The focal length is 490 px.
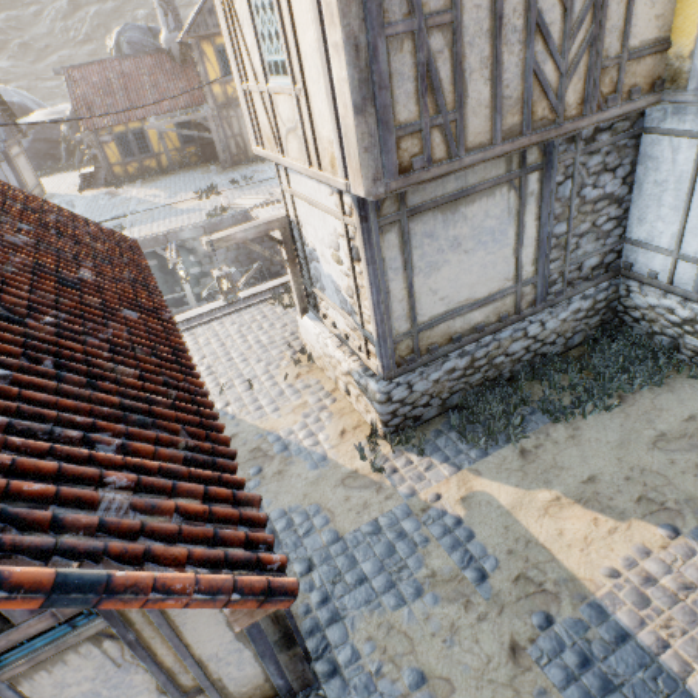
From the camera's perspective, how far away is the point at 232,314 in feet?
40.9

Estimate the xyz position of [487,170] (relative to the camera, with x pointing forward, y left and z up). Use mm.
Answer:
(6749, -1862, 2402)

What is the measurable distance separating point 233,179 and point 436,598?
21.8 metres

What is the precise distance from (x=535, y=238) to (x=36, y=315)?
266 inches

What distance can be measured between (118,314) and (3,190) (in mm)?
3790

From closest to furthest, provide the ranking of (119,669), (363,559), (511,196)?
(119,669) → (363,559) → (511,196)

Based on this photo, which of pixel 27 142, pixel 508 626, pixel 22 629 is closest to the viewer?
pixel 22 629

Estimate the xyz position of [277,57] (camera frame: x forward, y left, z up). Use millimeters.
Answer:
(6157, 892, 3596)

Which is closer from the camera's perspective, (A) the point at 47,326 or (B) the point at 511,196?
(A) the point at 47,326

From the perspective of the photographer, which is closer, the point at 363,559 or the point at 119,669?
the point at 119,669

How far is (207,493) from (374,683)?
3.36 meters

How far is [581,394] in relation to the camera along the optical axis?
7.94 meters

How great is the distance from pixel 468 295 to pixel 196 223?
1443 cm

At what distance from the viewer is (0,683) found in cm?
326

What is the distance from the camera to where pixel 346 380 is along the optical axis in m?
8.55

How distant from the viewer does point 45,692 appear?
3530 mm

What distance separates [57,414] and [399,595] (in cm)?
442

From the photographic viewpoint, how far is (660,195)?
7.92 meters

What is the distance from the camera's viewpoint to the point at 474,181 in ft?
22.1

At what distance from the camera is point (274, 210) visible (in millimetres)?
18145

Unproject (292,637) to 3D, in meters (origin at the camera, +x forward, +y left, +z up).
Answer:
(4.60, 0.53, -2.71)

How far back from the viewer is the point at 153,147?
27.5m

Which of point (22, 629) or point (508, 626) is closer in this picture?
point (22, 629)
